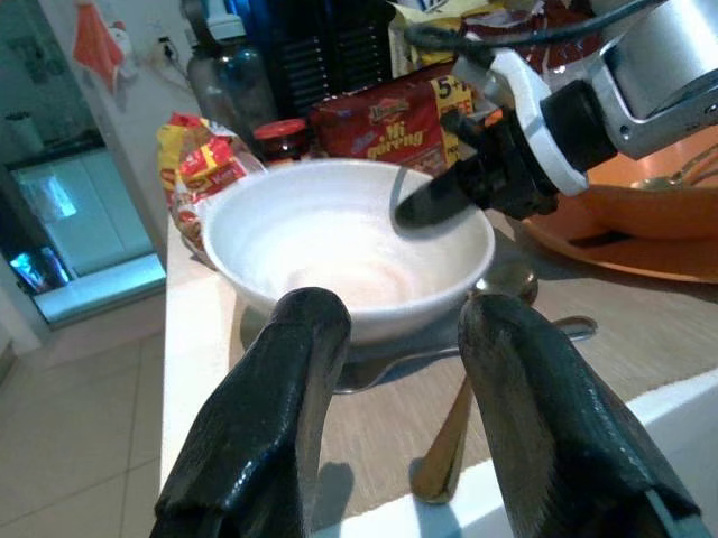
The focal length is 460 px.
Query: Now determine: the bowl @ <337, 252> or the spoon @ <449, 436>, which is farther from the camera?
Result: I'd go with the bowl.
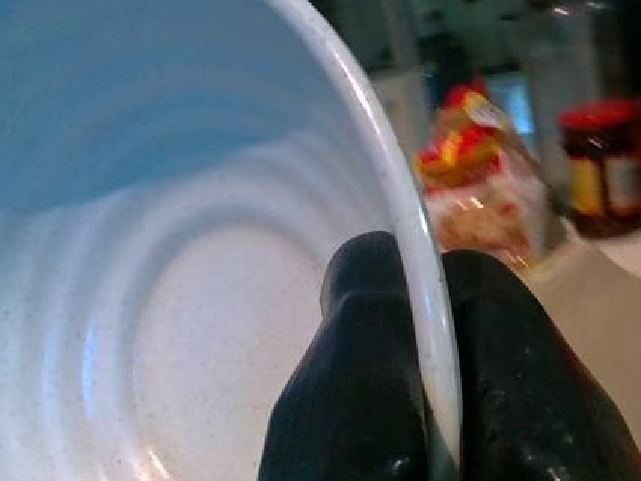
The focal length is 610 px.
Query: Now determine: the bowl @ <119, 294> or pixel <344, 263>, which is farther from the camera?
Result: I'd go with the bowl @ <119, 294>.
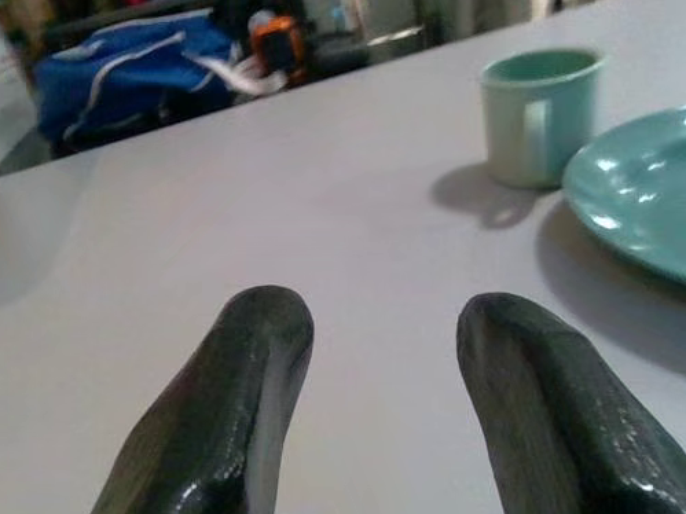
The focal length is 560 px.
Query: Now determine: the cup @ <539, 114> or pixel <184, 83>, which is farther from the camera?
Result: I'd go with pixel <184, 83>.
